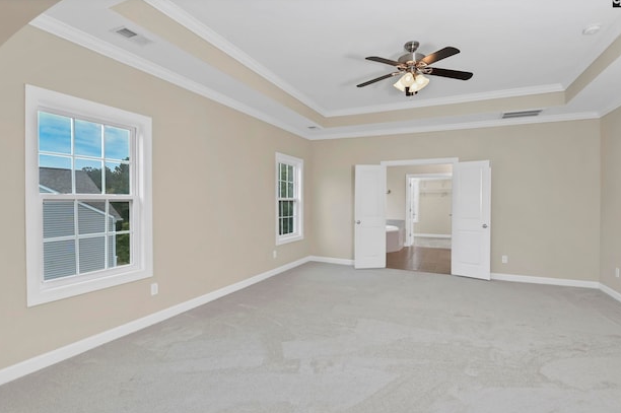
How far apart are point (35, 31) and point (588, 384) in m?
4.77

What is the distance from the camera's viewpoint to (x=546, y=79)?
4.14 metres

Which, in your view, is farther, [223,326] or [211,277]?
[211,277]

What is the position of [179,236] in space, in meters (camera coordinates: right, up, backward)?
(-1.51, -0.35, -3.64)

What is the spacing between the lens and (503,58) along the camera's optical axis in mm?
3541

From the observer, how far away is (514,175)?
5180 mm

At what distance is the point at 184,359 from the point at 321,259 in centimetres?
429

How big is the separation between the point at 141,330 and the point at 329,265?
3780 mm

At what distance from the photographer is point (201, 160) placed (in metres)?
3.94

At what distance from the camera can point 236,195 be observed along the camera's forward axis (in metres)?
4.58

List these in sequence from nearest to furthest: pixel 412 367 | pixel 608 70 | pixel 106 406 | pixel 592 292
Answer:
pixel 106 406
pixel 412 367
pixel 608 70
pixel 592 292

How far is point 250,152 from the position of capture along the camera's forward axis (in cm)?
484

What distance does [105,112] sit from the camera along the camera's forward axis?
288 centimetres

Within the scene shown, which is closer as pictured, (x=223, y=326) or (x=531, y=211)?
(x=223, y=326)

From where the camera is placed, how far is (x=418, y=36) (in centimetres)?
310

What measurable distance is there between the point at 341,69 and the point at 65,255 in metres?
3.43

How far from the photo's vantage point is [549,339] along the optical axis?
2.90m

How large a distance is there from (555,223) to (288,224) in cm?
449

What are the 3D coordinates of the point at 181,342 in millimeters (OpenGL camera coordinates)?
(-1179, -1241, -2886)

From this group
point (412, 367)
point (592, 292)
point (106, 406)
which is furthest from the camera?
point (592, 292)

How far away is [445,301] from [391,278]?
130cm

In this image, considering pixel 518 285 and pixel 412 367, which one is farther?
pixel 518 285

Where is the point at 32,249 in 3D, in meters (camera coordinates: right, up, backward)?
(-2.07, -0.32, -2.38)
